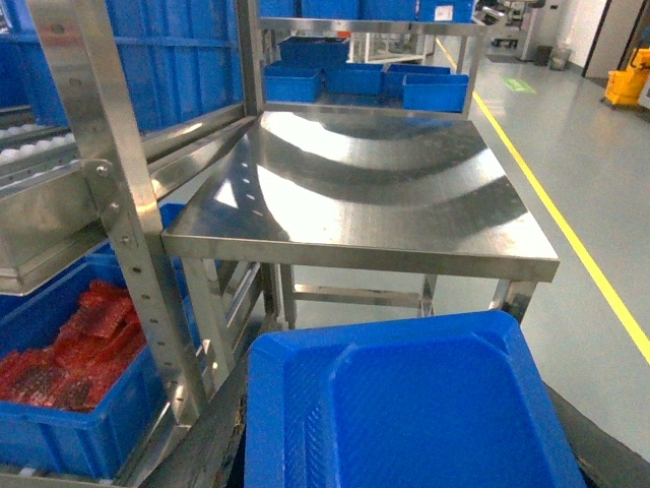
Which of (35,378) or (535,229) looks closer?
(535,229)

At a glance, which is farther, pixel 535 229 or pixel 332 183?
pixel 332 183

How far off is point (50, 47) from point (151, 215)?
0.21 metres

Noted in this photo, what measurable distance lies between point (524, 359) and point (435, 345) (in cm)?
1.6

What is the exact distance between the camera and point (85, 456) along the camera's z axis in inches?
26.59

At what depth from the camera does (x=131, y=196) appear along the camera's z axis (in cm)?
49.0

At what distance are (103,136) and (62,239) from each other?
12.2 centimetres

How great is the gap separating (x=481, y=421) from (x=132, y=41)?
0.87m

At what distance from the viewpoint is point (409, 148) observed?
881 mm

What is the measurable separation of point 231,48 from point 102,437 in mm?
890

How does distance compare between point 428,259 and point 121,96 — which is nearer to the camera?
point 121,96

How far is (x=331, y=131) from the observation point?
0.96m

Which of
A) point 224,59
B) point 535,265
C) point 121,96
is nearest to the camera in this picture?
point 121,96

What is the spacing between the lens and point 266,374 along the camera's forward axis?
0.07 meters

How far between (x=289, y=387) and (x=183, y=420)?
817mm

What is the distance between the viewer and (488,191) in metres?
0.70

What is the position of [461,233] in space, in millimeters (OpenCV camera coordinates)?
(182, -30, 585)

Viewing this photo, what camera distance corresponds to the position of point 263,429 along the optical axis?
63 mm

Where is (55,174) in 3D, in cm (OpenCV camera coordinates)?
(-30.4, -8.7, 44.3)

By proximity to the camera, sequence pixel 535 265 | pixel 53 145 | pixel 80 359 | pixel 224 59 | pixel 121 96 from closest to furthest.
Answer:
pixel 121 96, pixel 535 265, pixel 53 145, pixel 80 359, pixel 224 59

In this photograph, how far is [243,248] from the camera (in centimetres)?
56.6

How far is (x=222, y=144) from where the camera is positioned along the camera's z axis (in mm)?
845

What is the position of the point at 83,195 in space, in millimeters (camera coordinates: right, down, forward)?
(-294, -69, 477)
